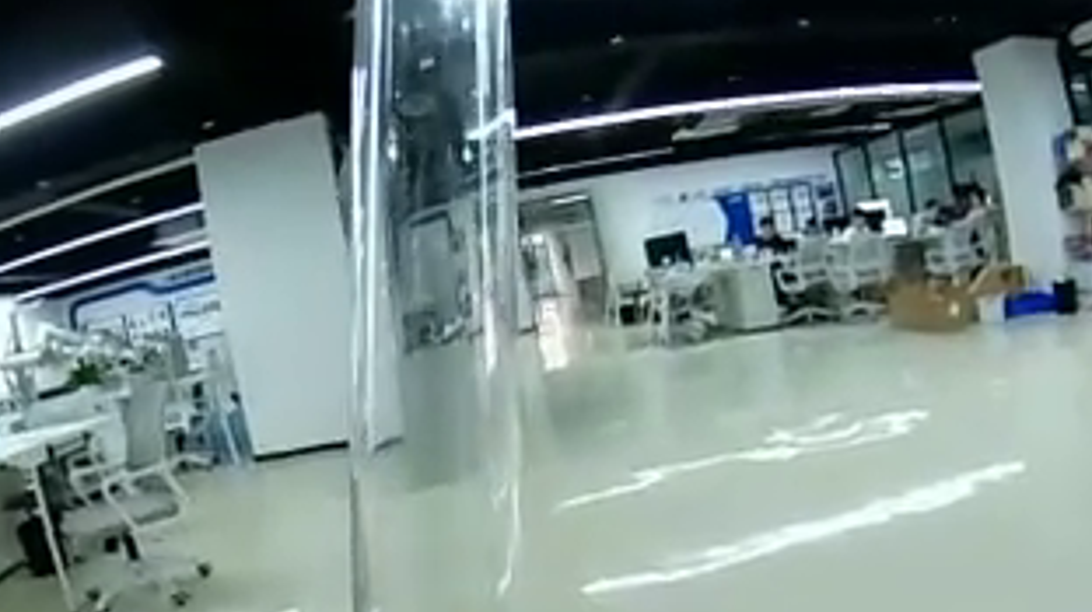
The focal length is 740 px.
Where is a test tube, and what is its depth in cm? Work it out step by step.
Position in the image: (428, 89)
Opposite edges: (351, 521), (516, 521)
Size in pixels = 516 - 351 = 165 px
Real size ~ 2.1 cm
Distance from the camera = focal length * real size / size in pixels = 740 * 2.1 / 165 = 9.4 cm
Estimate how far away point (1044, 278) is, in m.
4.51
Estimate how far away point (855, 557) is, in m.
2.15
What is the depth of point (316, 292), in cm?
491.7
